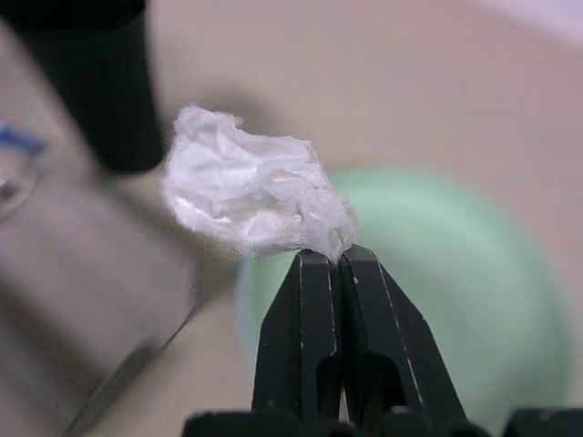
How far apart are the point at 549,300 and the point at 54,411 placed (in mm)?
285

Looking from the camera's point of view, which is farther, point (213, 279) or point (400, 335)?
point (213, 279)

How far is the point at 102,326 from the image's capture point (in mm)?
192

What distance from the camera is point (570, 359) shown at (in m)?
0.202

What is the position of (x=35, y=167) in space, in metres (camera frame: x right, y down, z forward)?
(-0.179, -0.036, 0.252)

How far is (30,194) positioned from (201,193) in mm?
199

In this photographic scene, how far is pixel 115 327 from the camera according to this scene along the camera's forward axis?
0.631 feet

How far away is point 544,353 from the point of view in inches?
8.05

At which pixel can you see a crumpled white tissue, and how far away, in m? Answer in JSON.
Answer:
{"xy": [256, 196], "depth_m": 0.104}

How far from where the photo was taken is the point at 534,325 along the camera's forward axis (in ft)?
0.703

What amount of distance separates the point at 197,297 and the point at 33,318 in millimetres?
86

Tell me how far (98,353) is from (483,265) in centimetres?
23.7

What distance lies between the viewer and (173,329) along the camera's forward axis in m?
0.197

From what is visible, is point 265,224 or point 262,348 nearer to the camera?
point 262,348

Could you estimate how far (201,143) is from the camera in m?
0.111

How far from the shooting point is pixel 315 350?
62mm

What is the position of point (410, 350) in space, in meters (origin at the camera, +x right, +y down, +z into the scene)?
(0.022, 0.024, 0.063)

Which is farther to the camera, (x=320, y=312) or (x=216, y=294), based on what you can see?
(x=216, y=294)
